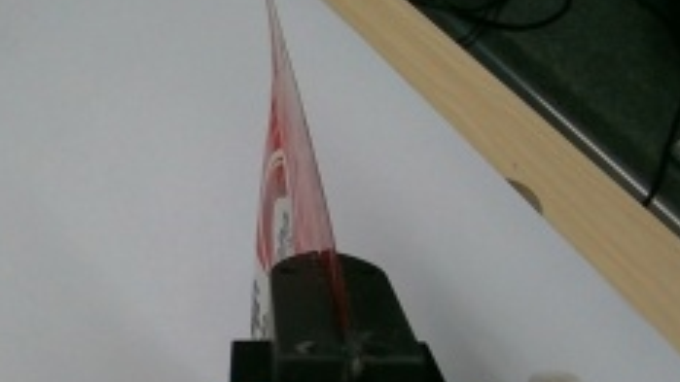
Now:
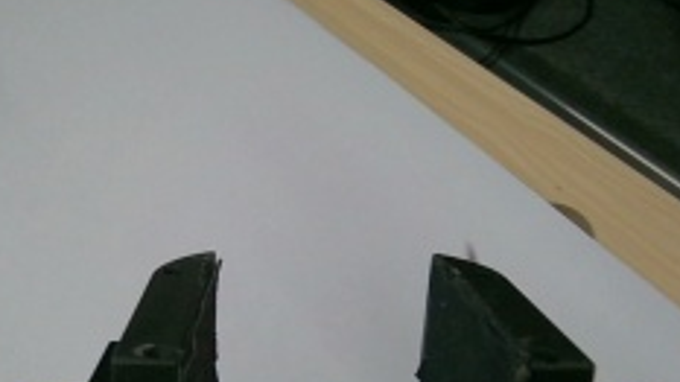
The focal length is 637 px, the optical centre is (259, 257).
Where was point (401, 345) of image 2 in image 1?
hidden
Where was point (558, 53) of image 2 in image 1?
[534, 41]
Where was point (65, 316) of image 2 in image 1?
[45, 244]
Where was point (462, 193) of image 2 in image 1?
[428, 162]
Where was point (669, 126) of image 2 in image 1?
[629, 123]
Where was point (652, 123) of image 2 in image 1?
[613, 119]
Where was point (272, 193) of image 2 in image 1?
[251, 146]
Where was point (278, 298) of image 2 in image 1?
[249, 244]
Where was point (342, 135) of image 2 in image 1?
[322, 97]
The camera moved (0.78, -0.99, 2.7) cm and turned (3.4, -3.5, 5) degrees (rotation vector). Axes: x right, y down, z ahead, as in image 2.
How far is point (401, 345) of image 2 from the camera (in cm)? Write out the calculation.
Match in image 1: hidden, so can't triangulate
Depth ≈ 38.4 cm
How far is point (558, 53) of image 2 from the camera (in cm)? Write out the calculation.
Match in image 1: (534, 41)
Lens distortion: small
Without the rotation = (534, 41) rotated by (-3.4, 3.5, -5) degrees = (557, 52)
Shift in x = 557 − 558 = -1 px, too small to triangulate
Depth ≈ 149.6 cm
